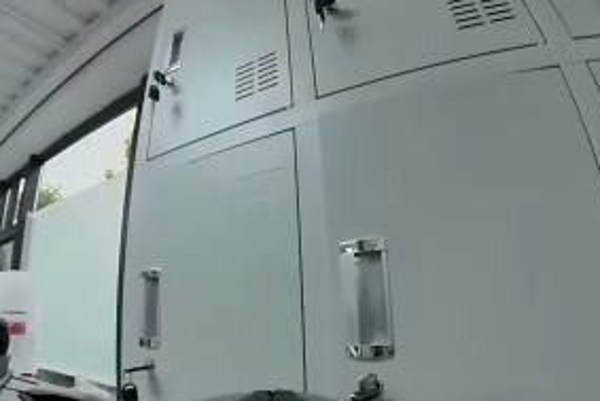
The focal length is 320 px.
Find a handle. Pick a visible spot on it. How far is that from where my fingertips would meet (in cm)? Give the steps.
Where the fingertips would meet: at (254, 385), depth ≈ 10.7 cm
Handle: at (369, 300), depth ≈ 28.2 cm
Ahead = object depth − fingertip depth = 28.2 − 10.7 = 17.5 cm
Right of the fingertips ≈ 9.4 cm
Down from the fingertips ≈ 0.6 cm
Distance = √(ahead² + right² + down²) = √(17.5² + 9.4² + 0.6²) = 19.9 cm
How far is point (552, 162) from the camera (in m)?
0.23
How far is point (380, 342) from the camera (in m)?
0.27
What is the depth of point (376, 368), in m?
0.27
